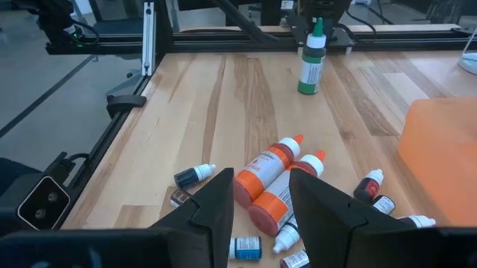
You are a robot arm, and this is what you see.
If the gripper traveled in a straight line from the camera to each object, which trip would be shorter, the dark red bottle located at (365, 193) or the green bottle located at (314, 49)?
[A] the green bottle
[B] the dark red bottle
B
Rotating the image by a full turn, which half holds the green bottle located at (314, 49), left or right?
[A] right
[B] left
A
With y measured upward from the image's bottom edge, is the y of the dark red bottle located at (365, 193) greater than the y of the green bottle located at (314, 49)?
[A] yes
[B] no
B
First claim: the green bottle located at (314, 49) is nearer the camera than the dark red bottle located at (365, 193). Second claim: the dark red bottle located at (365, 193) is nearer the camera than the green bottle located at (314, 49). Which is true, the second claim or the first claim?
[A] the second claim
[B] the first claim
A
